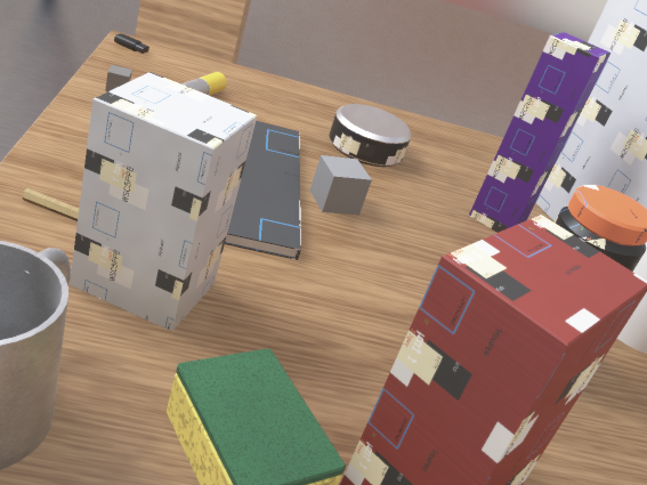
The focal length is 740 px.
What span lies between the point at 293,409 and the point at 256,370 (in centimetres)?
3.3

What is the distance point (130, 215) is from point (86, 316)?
75 mm

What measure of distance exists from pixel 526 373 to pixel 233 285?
10.75 inches

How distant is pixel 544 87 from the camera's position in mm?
658

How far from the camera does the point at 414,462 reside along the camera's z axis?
36.2cm

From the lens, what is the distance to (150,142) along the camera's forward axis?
0.416 metres

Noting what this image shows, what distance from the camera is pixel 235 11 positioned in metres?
2.154

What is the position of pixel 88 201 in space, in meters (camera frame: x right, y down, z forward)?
(-0.143, -0.025, 0.449)

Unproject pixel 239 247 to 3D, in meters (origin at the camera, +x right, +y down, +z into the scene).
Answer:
(-0.066, 0.004, 0.577)

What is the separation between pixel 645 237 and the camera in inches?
19.14

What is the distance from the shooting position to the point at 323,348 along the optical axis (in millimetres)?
504

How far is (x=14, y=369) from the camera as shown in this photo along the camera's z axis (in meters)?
0.326

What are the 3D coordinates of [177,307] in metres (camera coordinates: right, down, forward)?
(-0.092, 0.041, 0.464)

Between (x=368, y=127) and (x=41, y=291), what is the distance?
1.500 feet

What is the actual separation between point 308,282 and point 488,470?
0.848ft

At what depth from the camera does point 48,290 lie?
372 mm

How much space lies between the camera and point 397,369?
35.6 centimetres
